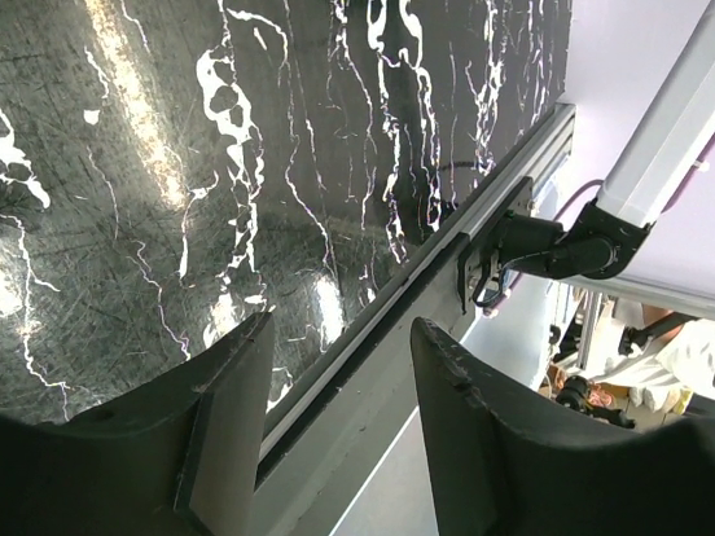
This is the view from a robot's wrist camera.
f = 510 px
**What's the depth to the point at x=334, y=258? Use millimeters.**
328 mm.

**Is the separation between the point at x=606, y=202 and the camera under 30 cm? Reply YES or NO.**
NO.

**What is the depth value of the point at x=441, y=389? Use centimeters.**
10.6 cm.

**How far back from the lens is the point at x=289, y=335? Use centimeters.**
30.7 cm.

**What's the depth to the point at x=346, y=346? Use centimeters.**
37.2 cm.

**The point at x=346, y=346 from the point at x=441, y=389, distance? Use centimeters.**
27.0 cm.

